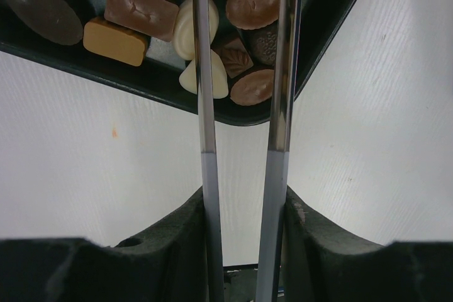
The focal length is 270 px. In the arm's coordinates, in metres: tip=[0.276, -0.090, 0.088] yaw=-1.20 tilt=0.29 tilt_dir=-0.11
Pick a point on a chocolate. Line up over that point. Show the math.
Chocolate: pixel (147, 16)
Where the gripper would land: (245, 185)
Offset right in the picture ≈ -0.045 m
Offset up in the picture ≈ 0.077 m
Picture right, in the arm's axes = (cos(yaw), sin(yaw)) = (cos(-1.20), sin(-1.20)) = (0.362, -0.932)
Picture up, in the arm's axes = (-sin(yaw), cos(yaw)) = (0.932, 0.362)
Move = offset right · picture right + offset up · picture up = -0.045 · (0.362, -0.932) + 0.077 · (0.932, 0.362) = (0.055, 0.070) m
Goal = tip + move = (0.276, -0.090) + (0.055, 0.070) = (0.331, -0.020) m
Length of the move = √(0.055² + 0.070²) = 0.089 m
Lined up already (within 0.02 m)? 0.089 ≥ 0.02, so no
